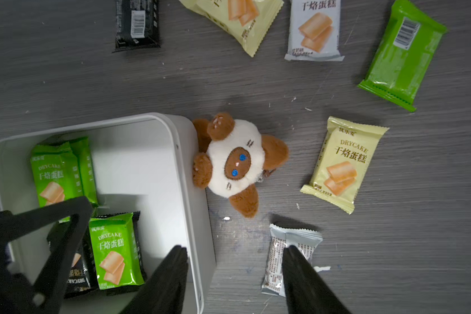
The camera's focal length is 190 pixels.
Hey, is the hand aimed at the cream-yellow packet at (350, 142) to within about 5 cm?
Nope
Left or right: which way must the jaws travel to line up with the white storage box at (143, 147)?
Left
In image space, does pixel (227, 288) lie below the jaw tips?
Yep
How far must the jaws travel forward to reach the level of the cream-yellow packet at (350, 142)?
10.5 cm
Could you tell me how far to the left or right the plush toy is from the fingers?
Left: 0.2 cm
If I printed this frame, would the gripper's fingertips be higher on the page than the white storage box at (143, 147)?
Nope
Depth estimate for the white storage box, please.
22.1 cm
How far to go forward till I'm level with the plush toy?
9.0 cm
